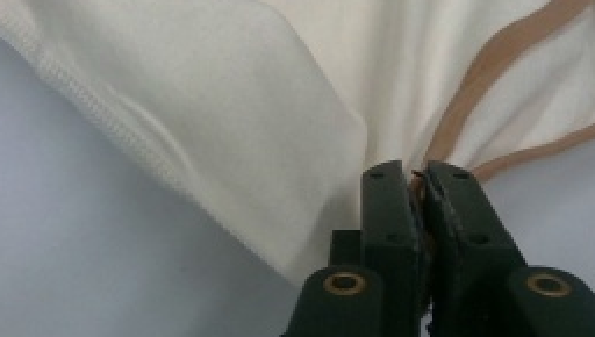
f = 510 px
From where the picture was taken, pixel [42, 19] is about 13.7 cm away.
Along the camera's viewing axis, pixel [526, 26] is 16.2 cm out.
Measured from the camera, the closer of pixel [191, 182] and pixel [547, 45] is pixel [191, 182].
